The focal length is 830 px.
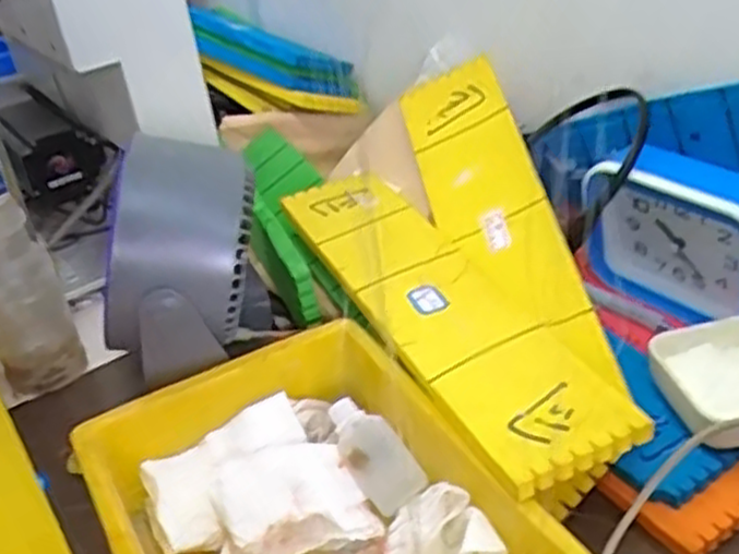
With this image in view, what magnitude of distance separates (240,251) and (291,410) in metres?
0.11

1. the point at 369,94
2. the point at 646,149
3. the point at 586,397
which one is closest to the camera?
the point at 586,397

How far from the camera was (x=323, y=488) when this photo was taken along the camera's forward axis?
18.66 inches

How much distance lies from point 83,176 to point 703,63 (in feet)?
2.37

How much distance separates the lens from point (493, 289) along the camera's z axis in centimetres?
52.9

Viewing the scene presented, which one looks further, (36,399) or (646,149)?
(36,399)

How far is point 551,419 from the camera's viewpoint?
1.374 feet

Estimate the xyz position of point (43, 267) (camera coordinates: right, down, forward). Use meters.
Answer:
(-0.229, -0.006, 0.590)

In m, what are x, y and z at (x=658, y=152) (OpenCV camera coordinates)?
(0.200, -0.086, 0.562)

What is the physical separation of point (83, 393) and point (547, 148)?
404mm

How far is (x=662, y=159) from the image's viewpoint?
559 mm

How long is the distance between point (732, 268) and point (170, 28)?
0.48 metres

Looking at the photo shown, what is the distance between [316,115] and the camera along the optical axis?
871 millimetres

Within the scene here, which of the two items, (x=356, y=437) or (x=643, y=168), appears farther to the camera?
(x=643, y=168)

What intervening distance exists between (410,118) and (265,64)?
1.113ft

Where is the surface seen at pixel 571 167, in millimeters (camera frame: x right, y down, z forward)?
(159, -86, 644)

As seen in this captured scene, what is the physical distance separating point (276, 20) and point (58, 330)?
576mm

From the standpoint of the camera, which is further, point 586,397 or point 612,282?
point 612,282

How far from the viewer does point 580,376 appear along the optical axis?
1.456 feet

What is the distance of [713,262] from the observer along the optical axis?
0.54 m

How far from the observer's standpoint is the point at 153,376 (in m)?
0.53

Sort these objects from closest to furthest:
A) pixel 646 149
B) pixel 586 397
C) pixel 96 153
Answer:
pixel 586 397 → pixel 646 149 → pixel 96 153

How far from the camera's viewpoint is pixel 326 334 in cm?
52.1
